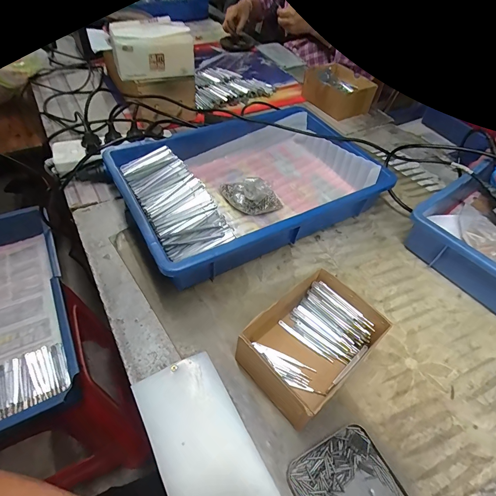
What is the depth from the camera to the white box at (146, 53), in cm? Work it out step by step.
Edge pixels: (111, 46), (193, 46)
Physical size parallel to the image plane ≈ 15.9 cm
Size in the image = 193 − 111 = 82 px
Focal length ≈ 310 px
Distance from the camera = focal length × physical size ÷ size in the image = 310 × 15.9 ÷ 82 = 60.1 cm
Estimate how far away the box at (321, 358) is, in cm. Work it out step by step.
Edge pixels: (356, 293), (262, 391)
Physical size parallel to the image plane ≈ 16.5 cm
Size in the image = √((356 − 262)² + (391 − 293)²) = 136 px
Distance from the camera = focal length × physical size ÷ size in the image = 310 × 16.5 ÷ 136 = 37.6 cm
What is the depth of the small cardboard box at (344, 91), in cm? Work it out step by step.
Edge pixels: (305, 72), (370, 108)
Physical size parallel to the image plane ≈ 18.9 cm
Size in the image = √((370 − 305)² + (108 − 72)²) = 74 px
Distance from the camera = focal length × physical size ÷ size in the image = 310 × 18.9 ÷ 74 = 79.2 cm
